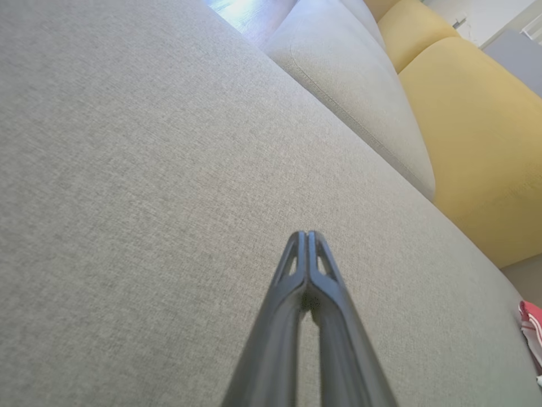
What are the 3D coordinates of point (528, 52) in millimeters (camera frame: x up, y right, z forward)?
(730, 1226, 1162)

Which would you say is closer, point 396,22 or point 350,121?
point 350,121

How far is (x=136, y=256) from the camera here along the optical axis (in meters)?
0.150

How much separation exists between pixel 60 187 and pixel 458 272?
1.435ft

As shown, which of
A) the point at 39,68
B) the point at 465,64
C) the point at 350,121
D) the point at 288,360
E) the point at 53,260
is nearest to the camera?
the point at 288,360

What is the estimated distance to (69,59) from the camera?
19.2 centimetres

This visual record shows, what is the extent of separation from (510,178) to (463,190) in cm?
11.3

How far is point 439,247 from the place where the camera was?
0.363 m

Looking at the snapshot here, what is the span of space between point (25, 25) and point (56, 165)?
0.114m

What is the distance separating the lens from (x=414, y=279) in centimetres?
27.9

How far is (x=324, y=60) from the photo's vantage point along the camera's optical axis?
2.015 ft

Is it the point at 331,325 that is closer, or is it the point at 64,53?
the point at 331,325

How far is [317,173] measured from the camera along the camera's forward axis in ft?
0.912

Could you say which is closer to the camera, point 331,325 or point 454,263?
point 331,325

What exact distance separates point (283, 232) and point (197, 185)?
6.9cm

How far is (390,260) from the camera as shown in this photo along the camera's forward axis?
27.1cm

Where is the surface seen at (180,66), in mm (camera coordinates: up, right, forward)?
(118, -77, 251)

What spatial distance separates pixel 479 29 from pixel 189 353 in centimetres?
230.4

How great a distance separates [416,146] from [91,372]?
2.662 ft

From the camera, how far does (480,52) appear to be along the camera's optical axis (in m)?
1.046

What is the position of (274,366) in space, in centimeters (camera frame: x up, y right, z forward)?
(-3.4, 0.1, 5.6)

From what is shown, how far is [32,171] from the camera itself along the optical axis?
0.145 m

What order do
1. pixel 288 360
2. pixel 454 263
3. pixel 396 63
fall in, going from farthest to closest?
pixel 396 63 → pixel 454 263 → pixel 288 360
